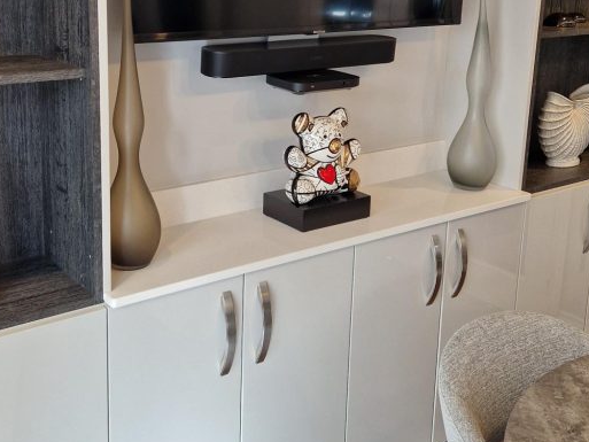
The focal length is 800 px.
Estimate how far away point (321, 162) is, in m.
2.148
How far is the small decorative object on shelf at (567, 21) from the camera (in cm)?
263.3
